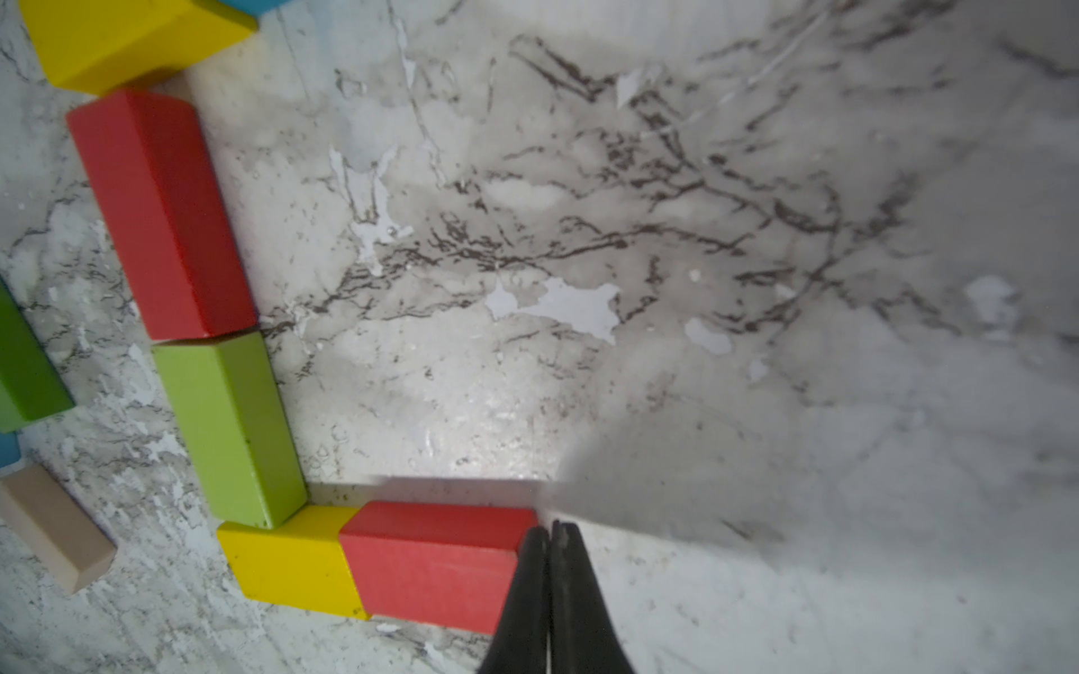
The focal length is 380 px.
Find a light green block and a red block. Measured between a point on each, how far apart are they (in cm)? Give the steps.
Light green block: at (215, 373), depth ≈ 11.1 cm
Red block: at (136, 134), depth ≈ 9.5 cm
Offset across the image ≈ 5.8 cm
Depth offset = 11.1 - 9.5 = 1.6 cm
Straight-line distance = sqrt(offset across the image^2 + depth offset^2) = sqrt(5.8^2 + 1.6^2) = 6.0 cm
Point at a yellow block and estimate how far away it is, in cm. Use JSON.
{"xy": [290, 567], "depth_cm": 12.7}
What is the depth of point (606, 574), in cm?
10.8
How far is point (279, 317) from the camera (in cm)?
11.7
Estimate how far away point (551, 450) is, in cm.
10.2
